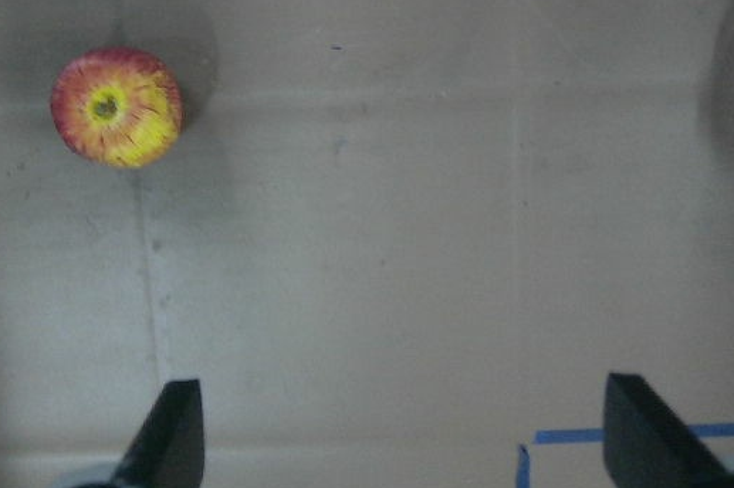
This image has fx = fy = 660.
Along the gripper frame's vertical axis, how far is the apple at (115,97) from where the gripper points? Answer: up: 6.9cm
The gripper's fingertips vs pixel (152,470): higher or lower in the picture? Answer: higher
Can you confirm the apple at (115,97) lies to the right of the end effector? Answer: no
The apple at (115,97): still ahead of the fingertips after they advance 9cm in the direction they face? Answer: yes
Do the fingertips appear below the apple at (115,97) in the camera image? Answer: yes
